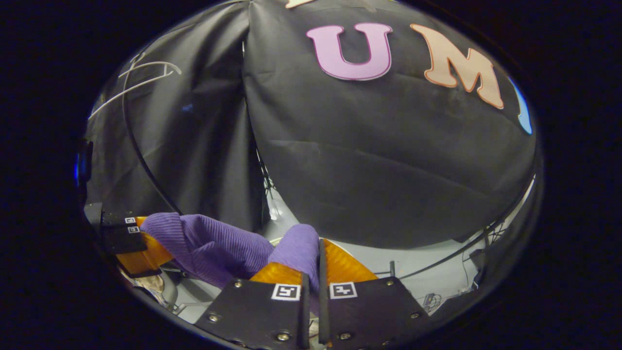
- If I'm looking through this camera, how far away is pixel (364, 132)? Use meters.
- Looks like 0.494 meters.
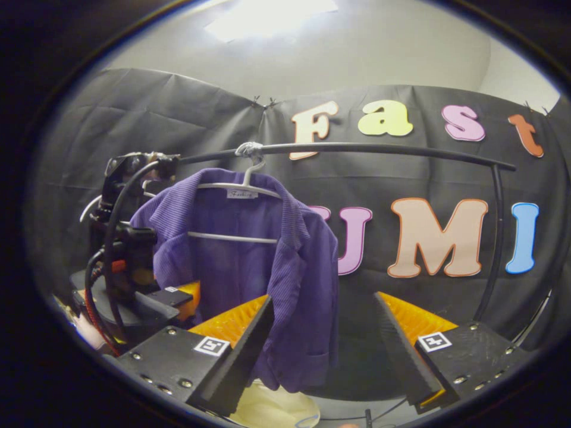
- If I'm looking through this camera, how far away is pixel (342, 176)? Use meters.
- Looks like 0.699 meters.
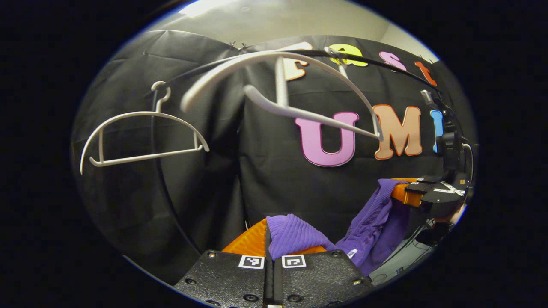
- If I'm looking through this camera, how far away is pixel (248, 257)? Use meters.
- Looks like 0.060 meters.
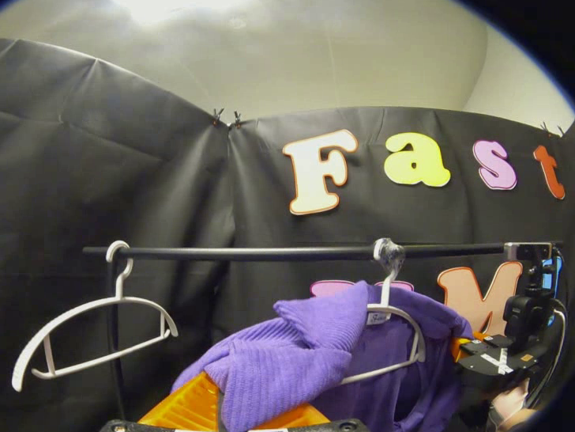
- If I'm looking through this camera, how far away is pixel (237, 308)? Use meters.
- Looks like 0.764 meters.
